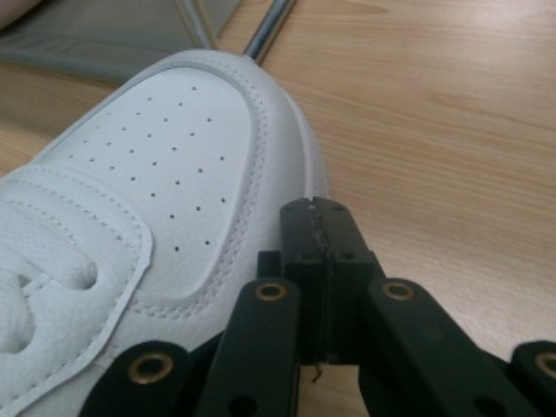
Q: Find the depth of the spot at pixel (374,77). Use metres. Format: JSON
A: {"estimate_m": 0.181}
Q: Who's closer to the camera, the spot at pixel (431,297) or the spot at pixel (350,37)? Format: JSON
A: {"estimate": "spot at pixel (431,297)"}
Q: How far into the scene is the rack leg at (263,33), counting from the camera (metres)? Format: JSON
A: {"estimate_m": 0.197}
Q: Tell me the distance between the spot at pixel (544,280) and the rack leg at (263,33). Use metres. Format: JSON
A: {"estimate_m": 0.167}
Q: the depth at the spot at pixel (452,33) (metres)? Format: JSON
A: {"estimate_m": 0.184}
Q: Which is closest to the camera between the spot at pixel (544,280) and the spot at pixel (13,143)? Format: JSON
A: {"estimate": "spot at pixel (544,280)"}
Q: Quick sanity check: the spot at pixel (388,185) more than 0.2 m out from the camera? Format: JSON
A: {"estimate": false}
